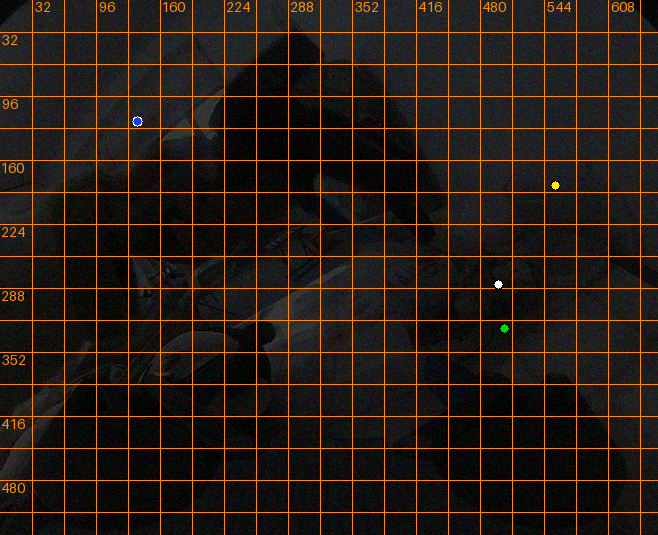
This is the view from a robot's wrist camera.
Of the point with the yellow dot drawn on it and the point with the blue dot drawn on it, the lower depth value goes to the point with the yellow dot drawn on it.
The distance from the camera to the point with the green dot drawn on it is 18.2 cm.
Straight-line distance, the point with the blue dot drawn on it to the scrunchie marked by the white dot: 421.0 cm.
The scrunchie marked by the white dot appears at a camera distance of 18.1 cm.
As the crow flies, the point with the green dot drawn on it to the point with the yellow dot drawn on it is 11.1 cm.
